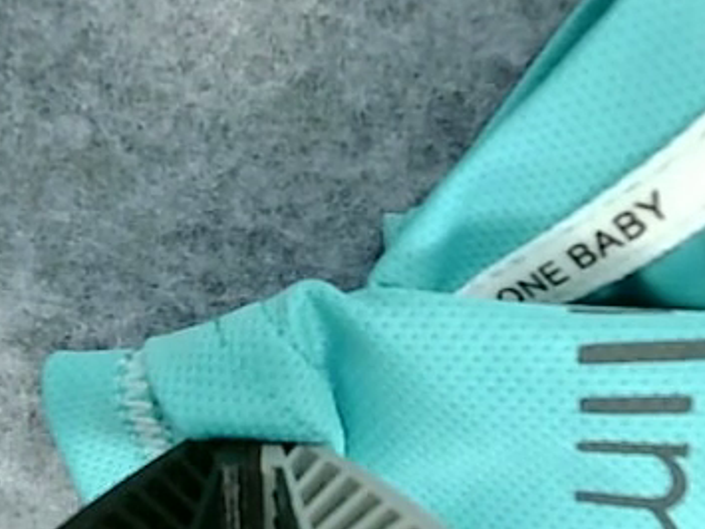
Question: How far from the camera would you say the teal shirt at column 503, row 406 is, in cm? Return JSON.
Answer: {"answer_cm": 11.6}

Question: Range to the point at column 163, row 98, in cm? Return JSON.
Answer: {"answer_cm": 12.7}

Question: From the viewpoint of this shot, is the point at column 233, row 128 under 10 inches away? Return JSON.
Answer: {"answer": true}

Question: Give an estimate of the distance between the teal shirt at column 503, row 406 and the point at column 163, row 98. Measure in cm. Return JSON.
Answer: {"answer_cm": 6.3}

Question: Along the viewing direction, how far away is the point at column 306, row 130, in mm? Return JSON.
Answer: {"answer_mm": 130}

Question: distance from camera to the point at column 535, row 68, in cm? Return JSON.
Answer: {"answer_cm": 12.2}

